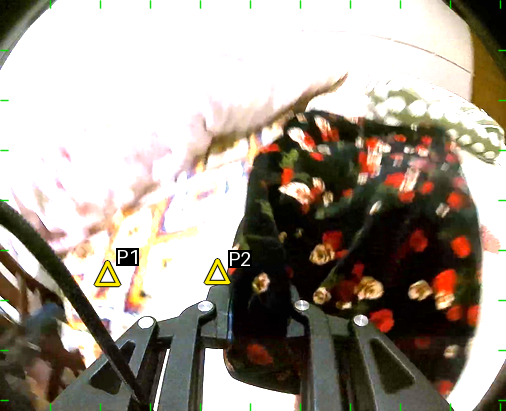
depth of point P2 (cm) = 21.3
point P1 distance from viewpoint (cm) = 25.6
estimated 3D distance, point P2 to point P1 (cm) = 21.5
